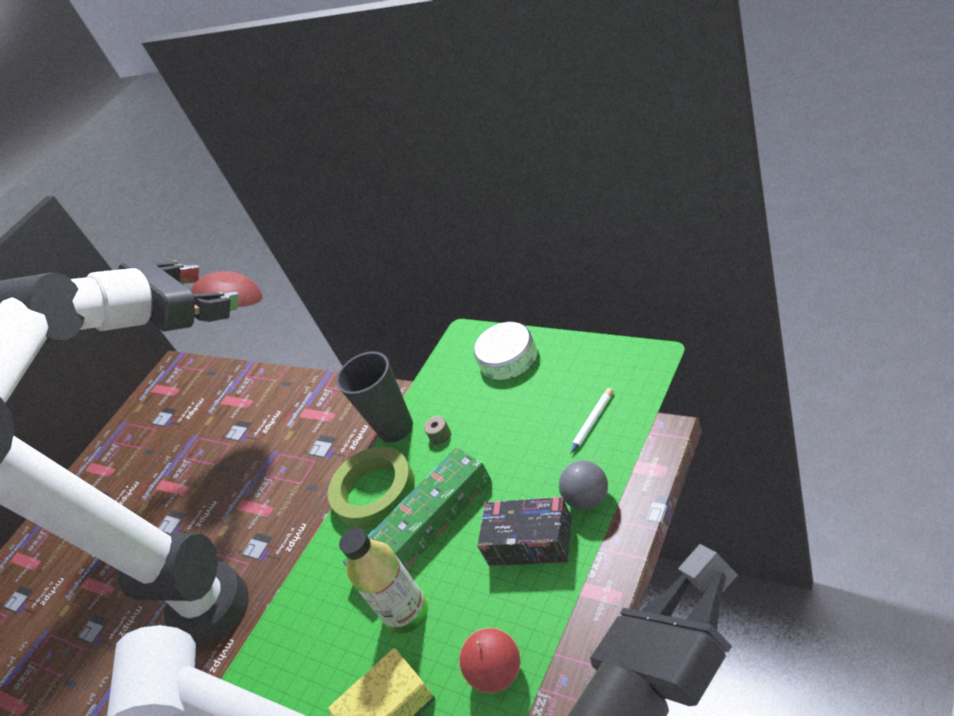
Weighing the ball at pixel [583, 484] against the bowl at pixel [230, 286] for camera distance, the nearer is the ball.
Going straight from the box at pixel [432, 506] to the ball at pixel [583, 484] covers 0.187 metres.
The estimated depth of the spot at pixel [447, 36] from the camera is 1.175 metres.
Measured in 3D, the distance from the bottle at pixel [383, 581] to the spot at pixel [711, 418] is 0.836 metres.
